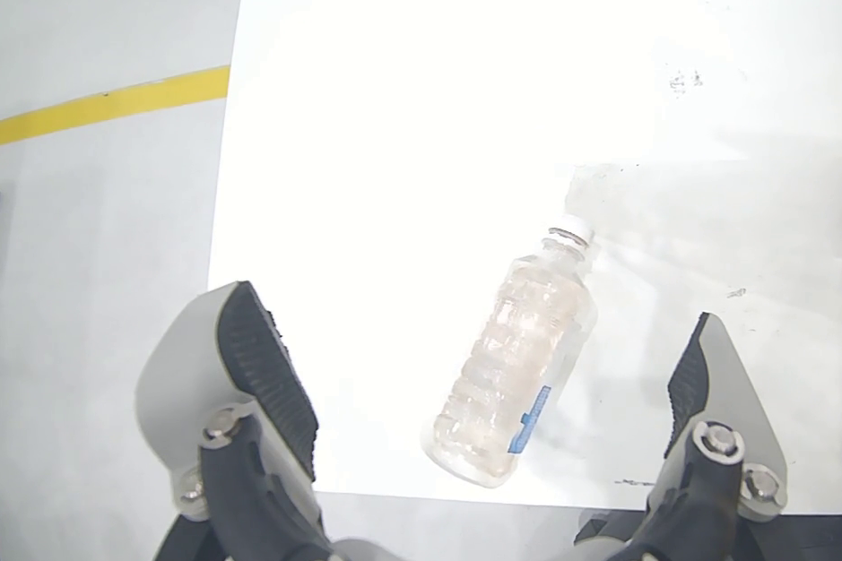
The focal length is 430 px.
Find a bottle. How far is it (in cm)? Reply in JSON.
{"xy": [522, 359], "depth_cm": 26.2}
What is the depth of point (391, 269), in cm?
34.9
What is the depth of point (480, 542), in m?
0.831
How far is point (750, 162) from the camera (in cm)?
30.8
